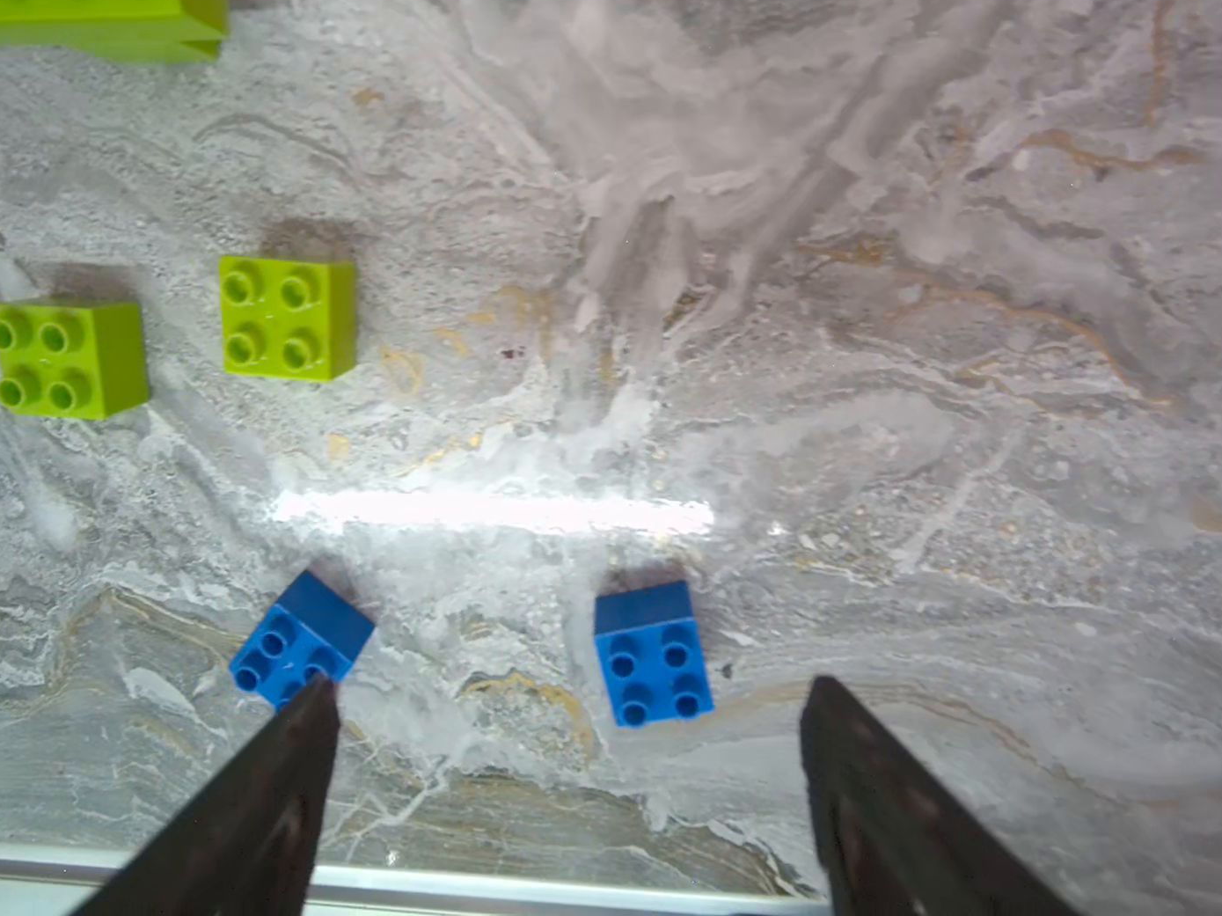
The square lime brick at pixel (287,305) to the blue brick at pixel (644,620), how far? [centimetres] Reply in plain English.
It comes to 13.6 centimeters.

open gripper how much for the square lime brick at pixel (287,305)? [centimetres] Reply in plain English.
Something like 3.6 centimeters.

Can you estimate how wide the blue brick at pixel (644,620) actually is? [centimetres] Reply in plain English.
The blue brick at pixel (644,620): about 3.0 centimeters.

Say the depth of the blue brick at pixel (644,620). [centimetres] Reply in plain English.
Approximately 18.3 centimeters.

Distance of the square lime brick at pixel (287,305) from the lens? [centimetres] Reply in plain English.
16.5 centimeters.

